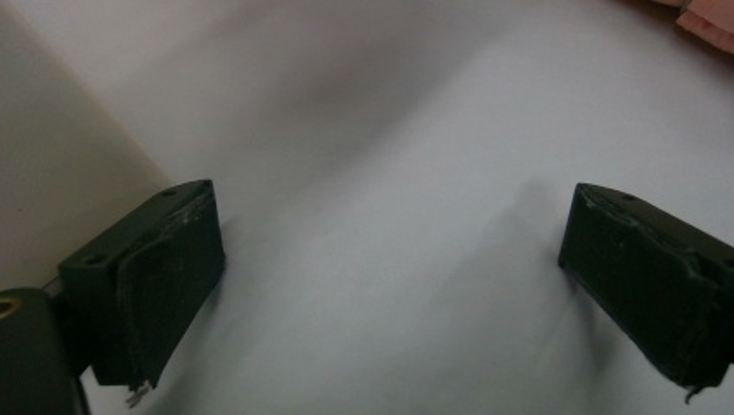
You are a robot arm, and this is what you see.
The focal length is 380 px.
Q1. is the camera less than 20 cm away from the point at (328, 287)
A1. yes

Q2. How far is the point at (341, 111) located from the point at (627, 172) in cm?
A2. 8.8 cm or so.

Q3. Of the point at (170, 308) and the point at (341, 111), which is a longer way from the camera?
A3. Farther: the point at (341, 111)

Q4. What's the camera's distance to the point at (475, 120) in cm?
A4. 11.7 cm.

